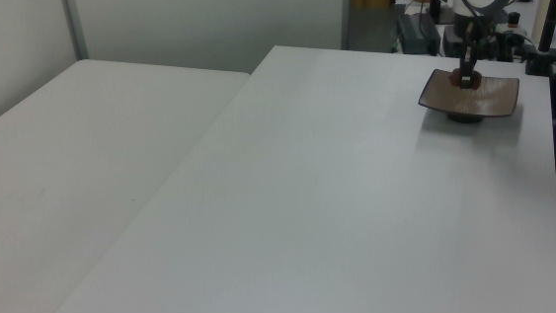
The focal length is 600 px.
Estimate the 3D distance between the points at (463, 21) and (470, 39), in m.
0.041
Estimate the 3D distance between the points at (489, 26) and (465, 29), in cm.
5.0
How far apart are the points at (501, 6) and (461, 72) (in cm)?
24.2
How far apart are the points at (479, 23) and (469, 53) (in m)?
0.065
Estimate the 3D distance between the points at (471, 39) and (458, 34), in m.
0.029
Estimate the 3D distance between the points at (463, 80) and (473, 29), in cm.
13.1
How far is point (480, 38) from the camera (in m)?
1.263
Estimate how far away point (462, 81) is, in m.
1.357
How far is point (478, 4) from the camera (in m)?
1.094
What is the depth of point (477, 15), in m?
1.222
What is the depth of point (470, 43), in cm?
127.2
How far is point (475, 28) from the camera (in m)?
1.247
